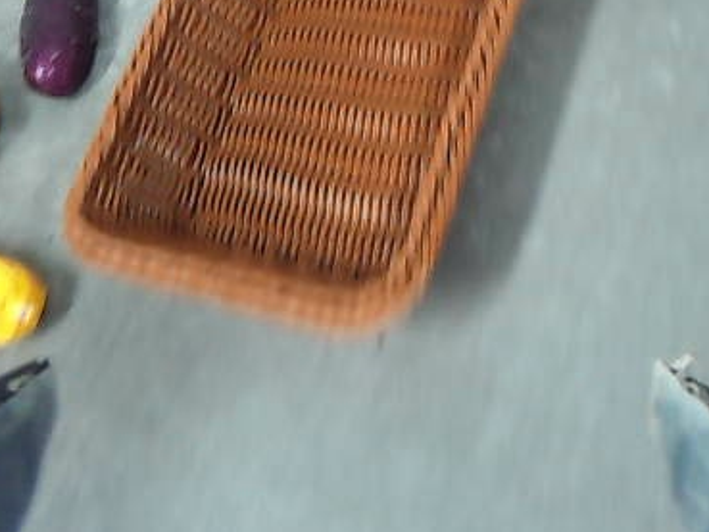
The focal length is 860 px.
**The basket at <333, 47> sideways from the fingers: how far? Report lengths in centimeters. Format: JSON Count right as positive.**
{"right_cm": -2.2}

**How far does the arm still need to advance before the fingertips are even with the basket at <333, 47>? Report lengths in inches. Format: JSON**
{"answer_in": 14.2}

